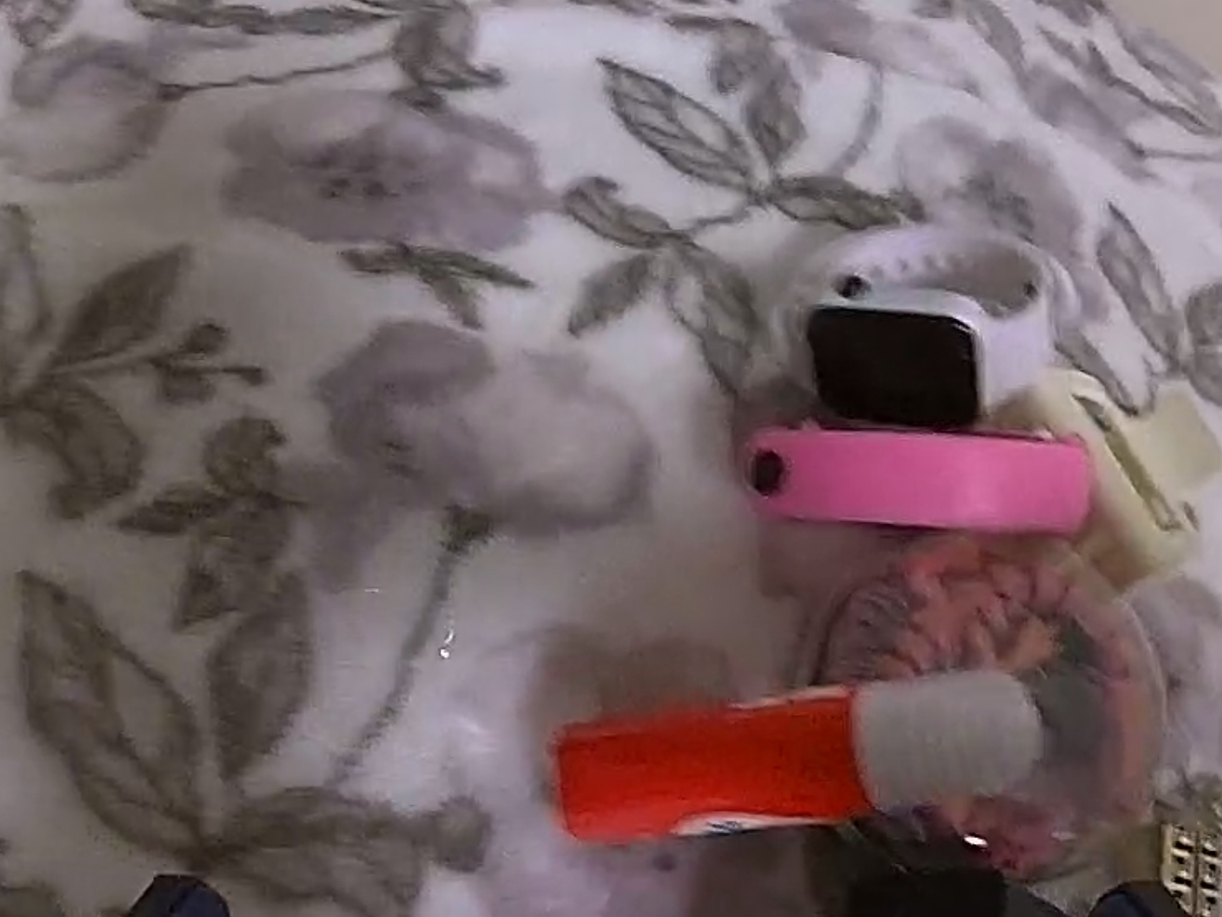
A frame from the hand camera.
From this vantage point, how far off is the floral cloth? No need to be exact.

approx. 7 inches

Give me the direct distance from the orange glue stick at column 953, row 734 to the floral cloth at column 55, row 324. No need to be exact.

approx. 7 inches

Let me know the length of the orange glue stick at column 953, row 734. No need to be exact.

approx. 3 inches

